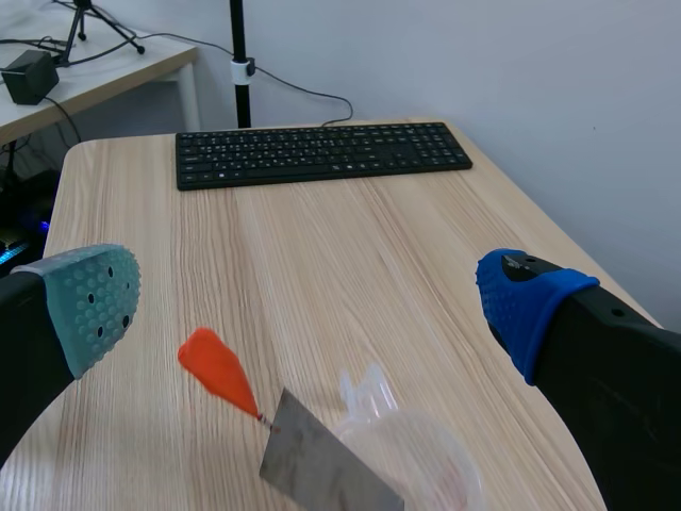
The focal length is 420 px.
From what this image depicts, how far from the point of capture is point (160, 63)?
2.539 feet

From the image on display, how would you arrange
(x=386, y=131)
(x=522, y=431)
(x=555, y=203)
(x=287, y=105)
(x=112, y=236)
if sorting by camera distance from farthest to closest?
(x=287, y=105), (x=555, y=203), (x=386, y=131), (x=112, y=236), (x=522, y=431)

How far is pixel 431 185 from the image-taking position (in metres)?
0.579

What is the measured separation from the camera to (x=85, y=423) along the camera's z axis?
30.7 centimetres

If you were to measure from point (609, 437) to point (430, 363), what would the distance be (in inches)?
12.20

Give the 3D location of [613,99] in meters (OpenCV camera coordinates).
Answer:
(0.396, -0.228, 0.610)

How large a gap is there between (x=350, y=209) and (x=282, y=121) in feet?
1.430

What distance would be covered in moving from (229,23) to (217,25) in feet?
0.089

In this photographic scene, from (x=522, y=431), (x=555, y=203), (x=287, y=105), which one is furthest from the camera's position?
(x=287, y=105)

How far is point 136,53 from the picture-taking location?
0.784m

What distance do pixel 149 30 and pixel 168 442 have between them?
2.804 ft

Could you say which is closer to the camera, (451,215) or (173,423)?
(173,423)

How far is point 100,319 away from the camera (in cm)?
9.5

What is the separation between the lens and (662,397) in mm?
62

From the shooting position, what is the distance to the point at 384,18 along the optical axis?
2.208ft

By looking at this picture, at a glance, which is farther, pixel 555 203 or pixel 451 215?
pixel 555 203

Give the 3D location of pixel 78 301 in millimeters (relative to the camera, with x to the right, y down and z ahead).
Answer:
(-57, 10, 88)

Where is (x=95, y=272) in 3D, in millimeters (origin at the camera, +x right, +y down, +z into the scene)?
(-56, 4, 92)

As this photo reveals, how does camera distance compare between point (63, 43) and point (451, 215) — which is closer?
point (451, 215)

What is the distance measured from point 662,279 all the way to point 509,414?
1.936 ft

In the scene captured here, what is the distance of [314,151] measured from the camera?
583mm

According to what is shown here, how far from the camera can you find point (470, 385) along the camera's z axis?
1.191 ft

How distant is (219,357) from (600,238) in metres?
0.768
